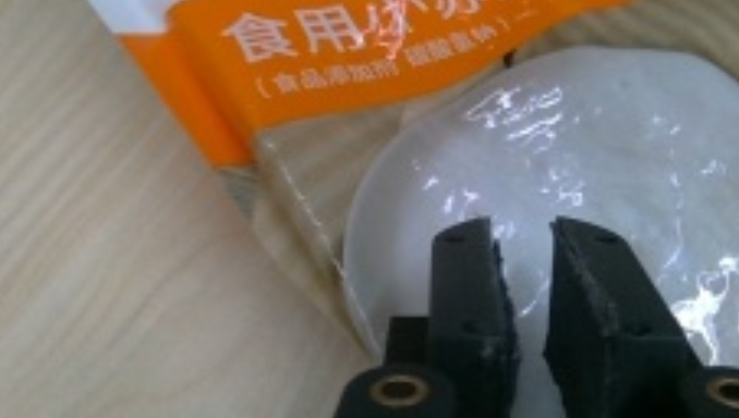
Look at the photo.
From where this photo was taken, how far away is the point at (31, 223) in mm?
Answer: 166 millimeters.
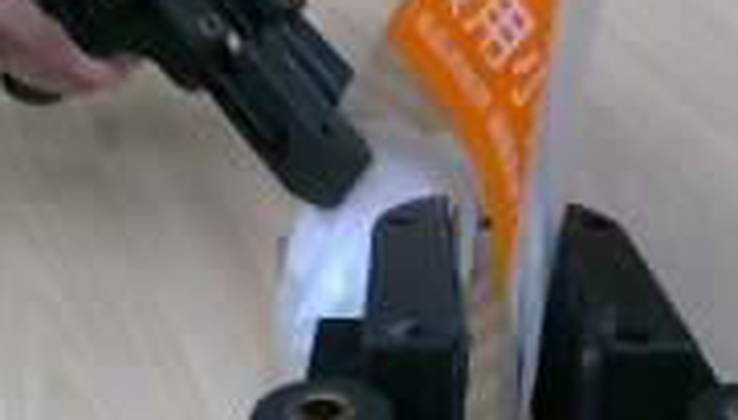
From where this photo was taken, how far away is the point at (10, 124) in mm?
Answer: 355 millimeters.
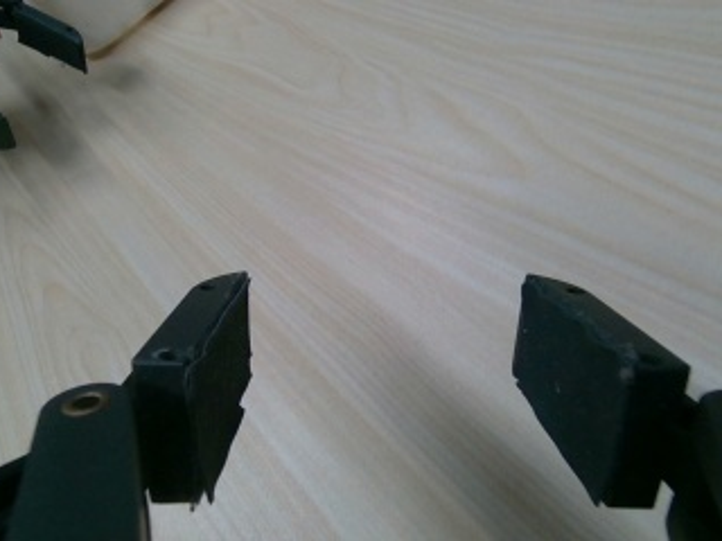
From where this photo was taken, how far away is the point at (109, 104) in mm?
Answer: 307 millimeters.
